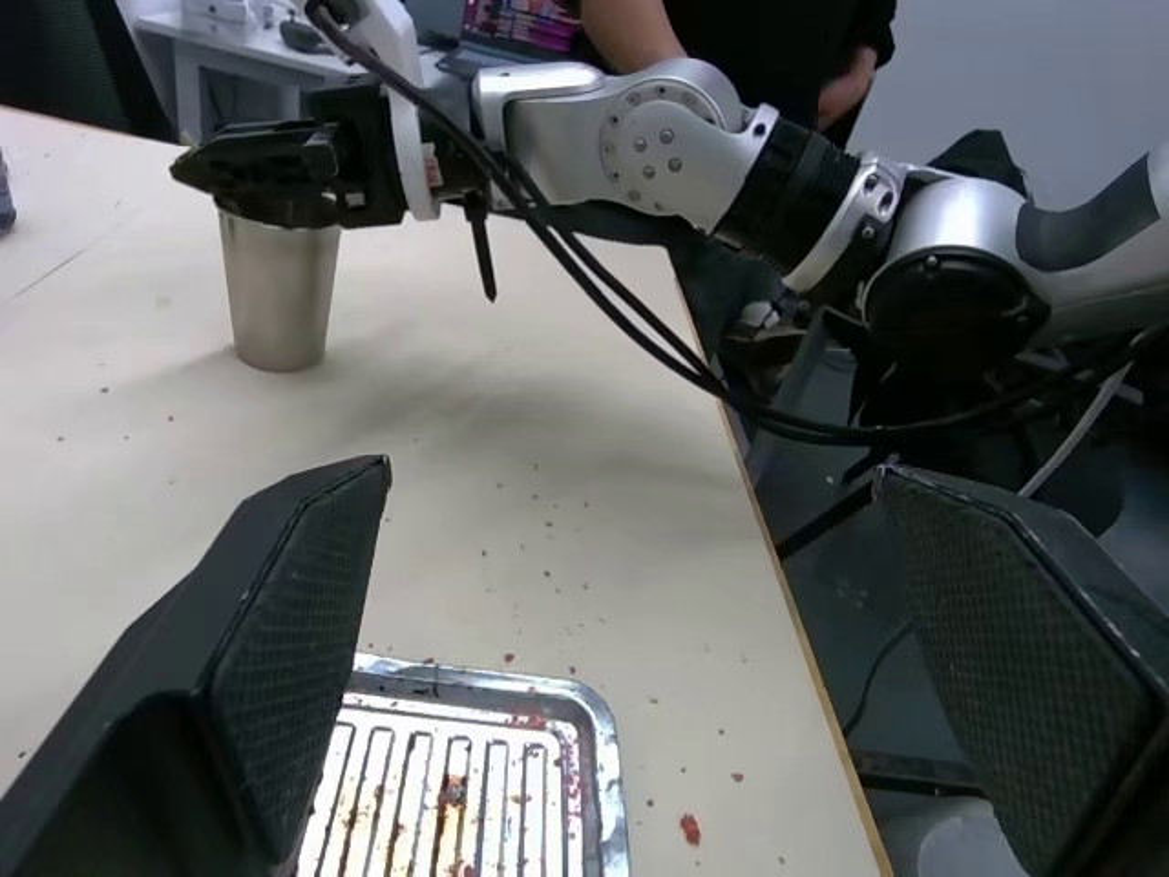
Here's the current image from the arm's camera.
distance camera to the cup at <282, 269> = 345 millimeters
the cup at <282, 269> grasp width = 49 millimeters
